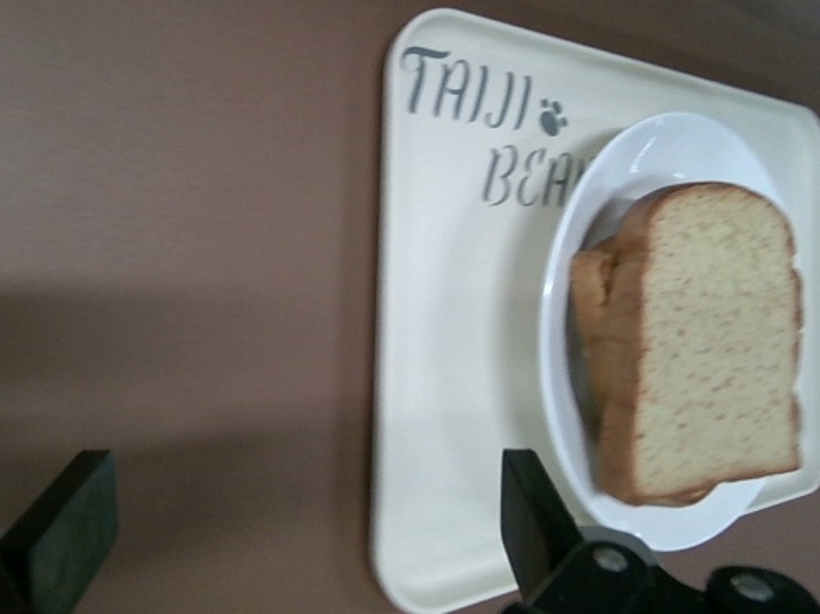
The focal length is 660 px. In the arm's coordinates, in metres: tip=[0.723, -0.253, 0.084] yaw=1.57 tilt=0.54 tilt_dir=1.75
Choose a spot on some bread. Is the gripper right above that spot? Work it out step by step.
Bread: pixel (685, 301)
Where the gripper would land: (202, 387)
Gap right in the picture ≈ 0.203 m
Gap up in the picture ≈ 0.022 m
Picture right, in the arm's axes = (cos(yaw), sin(yaw)) = (cos(1.57), sin(1.57)) = (0.001, 1.000)
Picture up, in the arm's axes = (-sin(yaw), cos(yaw)) = (-1.000, 0.001)
Move = gap right · picture right + gap up · picture up = 0.203 · (0.001, 1.000) + 0.022 · (-1.000, 0.001) = (-0.022, 0.203) m
Target = tip + move = (0.723, -0.253) + (-0.022, 0.203) = (0.701, -0.050) m
Length of the move = √((-0.022)² + 0.203²) = 0.204 m
Lined up (within 0.02 m)? 0.204 ≥ 0.02, so no
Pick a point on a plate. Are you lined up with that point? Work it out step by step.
Plate: pixel (674, 149)
Where the gripper would land: (202, 387)
Gap right in the picture ≈ 0.254 m
Gap up in the picture ≈ 0.096 m
Picture right, in the arm's axes = (cos(yaw), sin(yaw)) = (cos(1.57), sin(1.57)) = (0.001, 1.000)
Picture up, in the arm's axes = (-sin(yaw), cos(yaw)) = (-1.000, 0.001)
Move = gap right · picture right + gap up · picture up = 0.254 · (0.001, 1.000) + 0.096 · (-1.000, 0.001) = (-0.096, 0.254) m
Target = tip + move = (0.723, -0.253) + (-0.096, 0.254) = (0.627, 0.001) m
Length of the move = √((-0.096)² + 0.254²) = 0.272 m
Lined up (within 0.02 m)? 0.272 ≥ 0.02, so no
